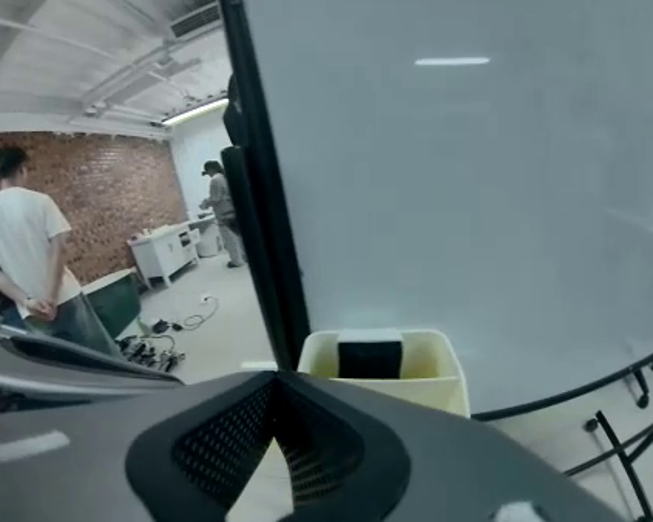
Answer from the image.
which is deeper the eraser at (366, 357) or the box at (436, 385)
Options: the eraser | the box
the eraser

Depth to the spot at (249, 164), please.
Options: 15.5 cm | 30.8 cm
15.5 cm

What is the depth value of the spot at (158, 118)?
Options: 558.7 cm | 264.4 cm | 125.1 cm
264.4 cm

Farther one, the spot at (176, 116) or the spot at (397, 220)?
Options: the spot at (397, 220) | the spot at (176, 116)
the spot at (176, 116)

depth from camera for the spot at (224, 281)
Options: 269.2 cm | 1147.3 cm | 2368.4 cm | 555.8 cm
269.2 cm

